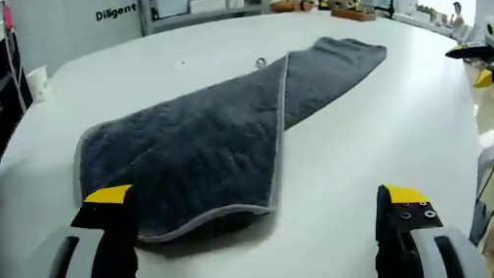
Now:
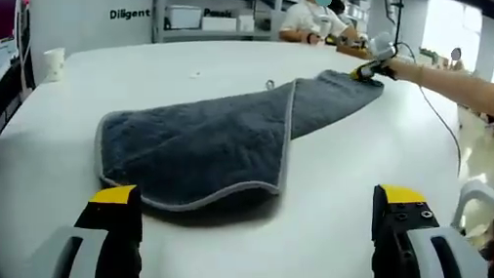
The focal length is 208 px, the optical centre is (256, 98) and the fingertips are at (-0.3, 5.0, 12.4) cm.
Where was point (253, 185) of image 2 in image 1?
[236, 208]
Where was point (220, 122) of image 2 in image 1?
[198, 122]
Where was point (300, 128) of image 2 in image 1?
[295, 113]
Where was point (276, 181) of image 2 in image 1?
[269, 187]
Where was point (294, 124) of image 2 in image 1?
[288, 109]
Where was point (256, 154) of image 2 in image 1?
[243, 156]
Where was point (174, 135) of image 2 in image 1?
[152, 144]
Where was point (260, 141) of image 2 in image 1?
[247, 139]
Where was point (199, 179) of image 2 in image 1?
[180, 198]
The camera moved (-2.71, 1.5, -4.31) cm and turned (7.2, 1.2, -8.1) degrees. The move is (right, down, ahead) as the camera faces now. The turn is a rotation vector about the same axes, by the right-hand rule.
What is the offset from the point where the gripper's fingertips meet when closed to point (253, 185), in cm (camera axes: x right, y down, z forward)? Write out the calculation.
Match in image 1: (236, 208)
Lens distortion: too large to triangulate
Depth ≈ 15.8 cm
Right of the camera ≈ -0.2 cm
Down from the camera ≈ 7.0 cm
From the fingertips = (right, down, depth) - fingertips = (-0.2, 7.0, 15.8) - (-0.3, 5.0, 12.4) = (0.1, 2.0, 3.4) cm
Between the fingers? no
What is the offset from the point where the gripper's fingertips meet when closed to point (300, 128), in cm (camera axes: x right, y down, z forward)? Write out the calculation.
Match in image 1: (295, 113)
Lens distortion: small
With the camera's turn undone = (295, 113) rotated by (-7.2, -1.2, 8.1) degrees = (287, 145)
Disparity in y = 145 - 128 = 17 px
Pixels from centre = 145 - 98 = 47 px
Depth = (focal length · move down - pixels from centre · move ahead) / disparity = (208 · 1.5 - 47 · (-4.31)) / 17 = (312 - (-202.57)) / 17 = 514.57 / 17 = 30.3 cm
Right of the camera ≈ 6.6 cm
Down from the camera ≈ 4.4 cm
From the fingertips = (right, down, depth) - fingertips = (6.6, 4.4, 30.3) - (-0.3, 5.0, 12.4) = (6.9, -0.6, 17.9) cm
Between the fingers? no
